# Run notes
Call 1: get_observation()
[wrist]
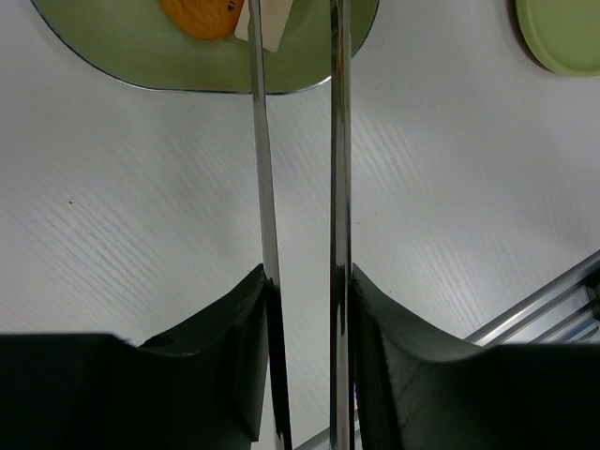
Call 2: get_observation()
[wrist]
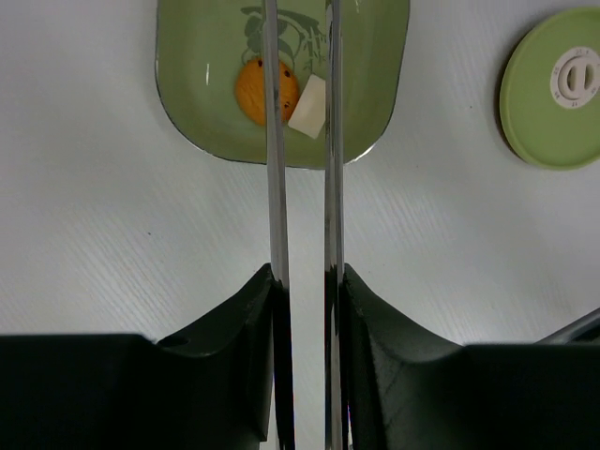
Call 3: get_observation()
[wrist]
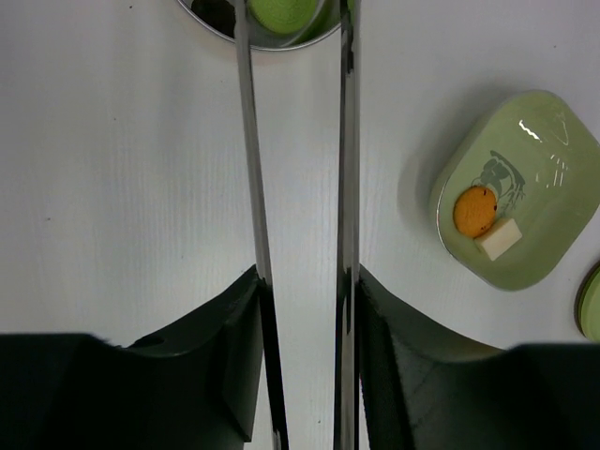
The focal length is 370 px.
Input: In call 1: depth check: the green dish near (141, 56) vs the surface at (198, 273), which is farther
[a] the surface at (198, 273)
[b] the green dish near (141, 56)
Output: a
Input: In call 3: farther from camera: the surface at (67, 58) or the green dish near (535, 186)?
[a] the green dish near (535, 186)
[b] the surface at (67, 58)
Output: a
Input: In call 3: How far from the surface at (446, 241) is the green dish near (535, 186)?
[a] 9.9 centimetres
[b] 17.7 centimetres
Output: a
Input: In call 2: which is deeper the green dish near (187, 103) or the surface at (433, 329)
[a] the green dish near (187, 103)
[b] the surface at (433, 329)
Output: b
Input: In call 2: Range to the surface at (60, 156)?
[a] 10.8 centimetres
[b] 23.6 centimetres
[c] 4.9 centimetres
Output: b
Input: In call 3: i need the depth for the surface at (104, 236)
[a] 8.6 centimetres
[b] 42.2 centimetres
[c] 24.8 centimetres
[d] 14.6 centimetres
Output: c
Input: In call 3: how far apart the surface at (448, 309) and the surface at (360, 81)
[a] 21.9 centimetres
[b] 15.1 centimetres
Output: a
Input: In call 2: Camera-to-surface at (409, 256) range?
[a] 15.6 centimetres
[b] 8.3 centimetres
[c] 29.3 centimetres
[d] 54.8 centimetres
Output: c
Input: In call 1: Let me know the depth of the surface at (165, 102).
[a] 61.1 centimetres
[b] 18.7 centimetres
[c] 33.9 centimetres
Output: b
